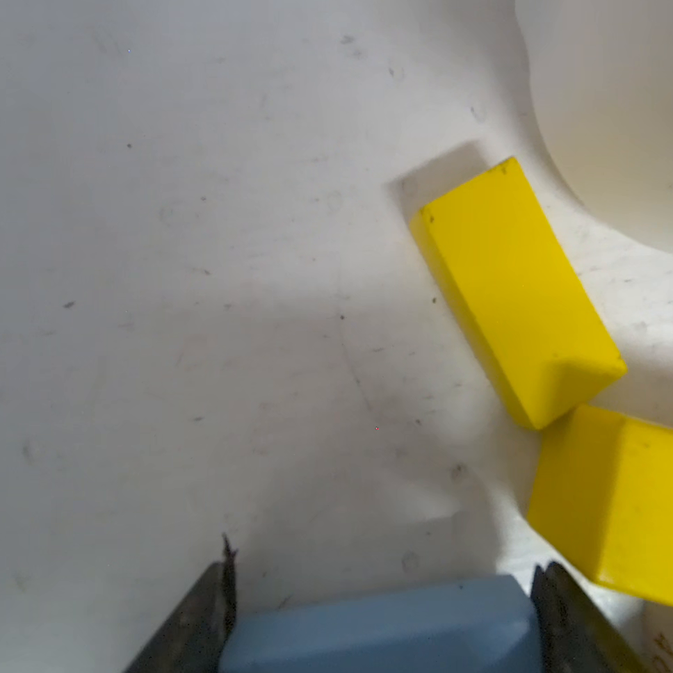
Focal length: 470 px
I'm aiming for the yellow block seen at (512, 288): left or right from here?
right
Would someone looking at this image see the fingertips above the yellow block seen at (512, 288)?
no
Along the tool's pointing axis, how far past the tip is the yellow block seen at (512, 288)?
about 27mm
